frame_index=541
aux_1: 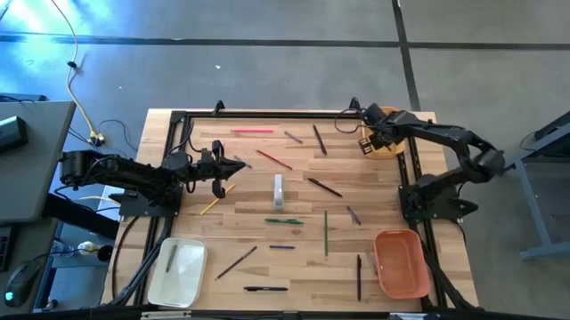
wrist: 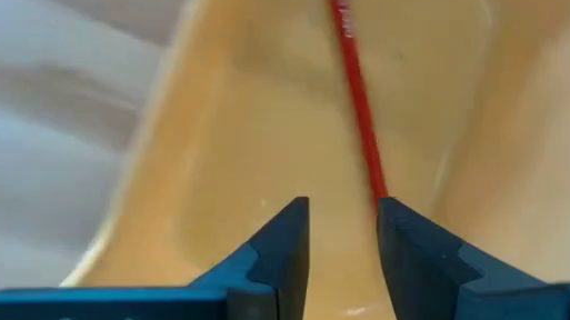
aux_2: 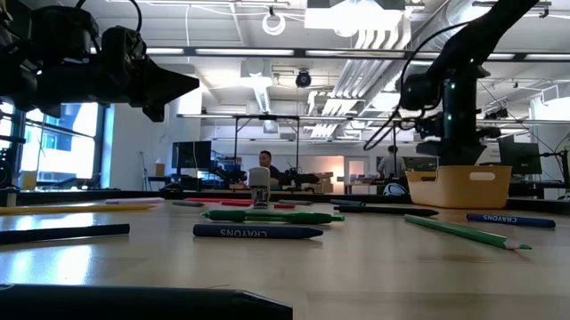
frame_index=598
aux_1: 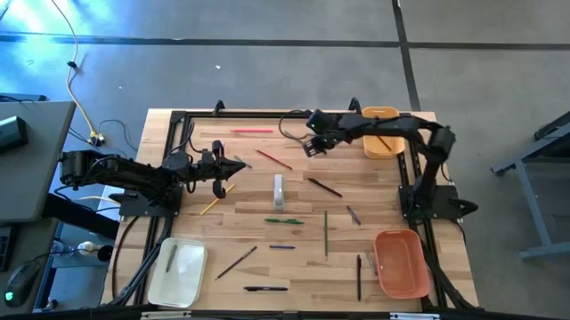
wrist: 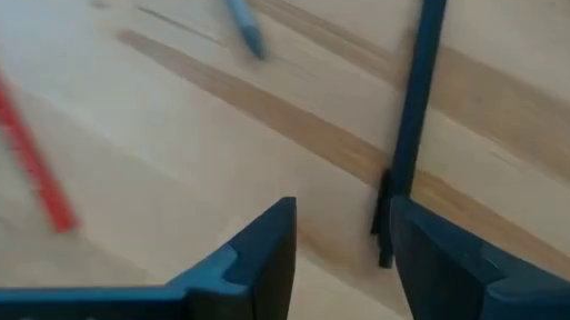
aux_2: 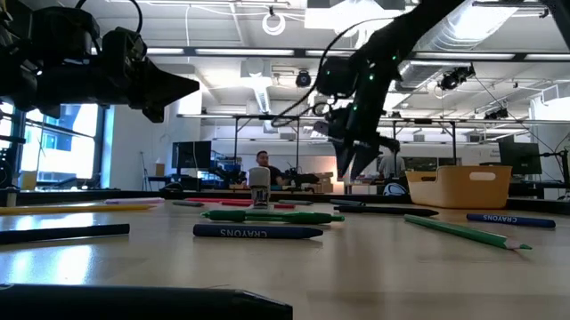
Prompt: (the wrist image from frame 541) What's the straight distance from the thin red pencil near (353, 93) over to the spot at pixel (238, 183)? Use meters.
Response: Around 0.067 m

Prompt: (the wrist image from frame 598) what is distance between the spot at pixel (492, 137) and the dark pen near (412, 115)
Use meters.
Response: Around 0.037 m

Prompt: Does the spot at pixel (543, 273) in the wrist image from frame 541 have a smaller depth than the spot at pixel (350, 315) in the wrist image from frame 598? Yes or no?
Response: Yes

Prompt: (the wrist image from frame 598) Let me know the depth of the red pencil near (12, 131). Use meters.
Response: Around 0.184 m

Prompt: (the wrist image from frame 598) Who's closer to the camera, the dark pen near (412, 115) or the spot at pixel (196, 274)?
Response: The spot at pixel (196, 274)

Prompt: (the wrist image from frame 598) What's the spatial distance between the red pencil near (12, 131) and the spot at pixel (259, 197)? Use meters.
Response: Around 0.126 m

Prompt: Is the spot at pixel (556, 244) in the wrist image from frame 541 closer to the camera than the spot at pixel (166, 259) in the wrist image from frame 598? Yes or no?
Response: Yes

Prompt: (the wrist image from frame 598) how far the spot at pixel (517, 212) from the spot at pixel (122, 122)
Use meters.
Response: Around 0.188 m

